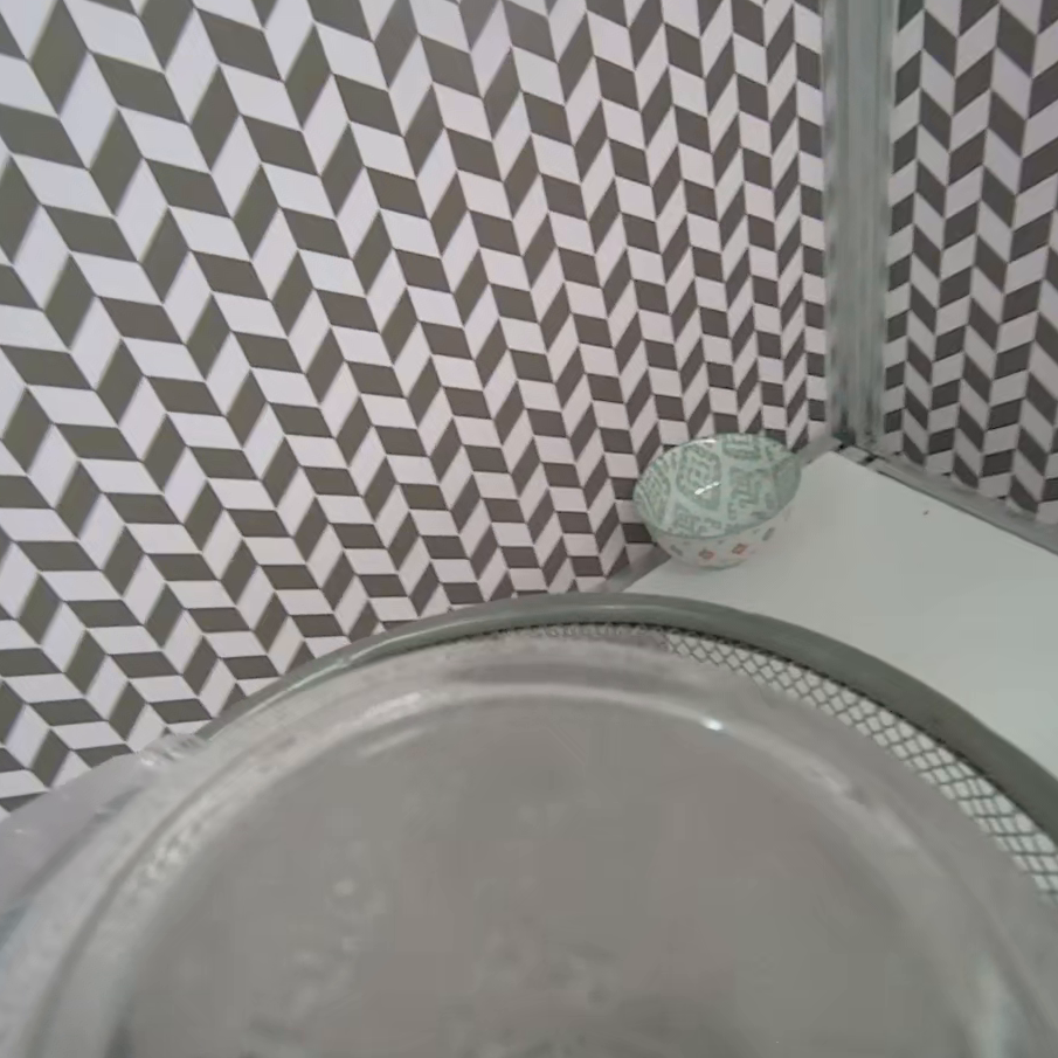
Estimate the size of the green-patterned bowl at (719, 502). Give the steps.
Actual size: about 8.4 cm
Edge pixels: (676, 446), (767, 542)
Size in the image = sqrt((767 - 676)^2 + (542 - 446)^2) = 132 px
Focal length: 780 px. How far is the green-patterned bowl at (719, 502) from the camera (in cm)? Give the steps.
Distance from the camera = focal length * actual size / size in the image = 780 * 8.4 / 132 = 49.6 cm
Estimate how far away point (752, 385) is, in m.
0.535
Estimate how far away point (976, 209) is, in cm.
48.0
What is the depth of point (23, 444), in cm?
35.7
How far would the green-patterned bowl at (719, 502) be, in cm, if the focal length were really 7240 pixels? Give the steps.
Distance from the camera = focal length * actual size / size in the image = 7240 * 8.4 / 132 = 460.7 cm
